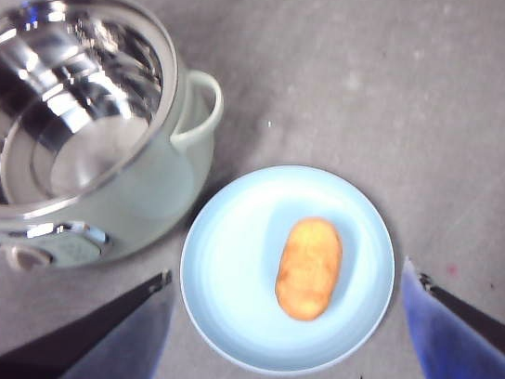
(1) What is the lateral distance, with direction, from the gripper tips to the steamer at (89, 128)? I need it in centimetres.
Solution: 22.4 centimetres left
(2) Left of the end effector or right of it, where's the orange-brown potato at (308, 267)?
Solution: Right
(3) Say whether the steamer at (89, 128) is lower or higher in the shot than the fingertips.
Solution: Higher
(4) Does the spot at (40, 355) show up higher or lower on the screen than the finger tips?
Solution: Lower
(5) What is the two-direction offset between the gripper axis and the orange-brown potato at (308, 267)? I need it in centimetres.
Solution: 1.6 centimetres right; 10.7 centimetres down
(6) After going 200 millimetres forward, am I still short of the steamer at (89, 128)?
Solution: Yep
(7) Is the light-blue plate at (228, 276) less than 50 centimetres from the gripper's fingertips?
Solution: Yep
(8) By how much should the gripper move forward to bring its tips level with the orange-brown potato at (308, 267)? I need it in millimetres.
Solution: 191 millimetres
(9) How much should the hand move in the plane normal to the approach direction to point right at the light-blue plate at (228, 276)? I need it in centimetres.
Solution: 5.9 centimetres left; 14.3 centimetres down
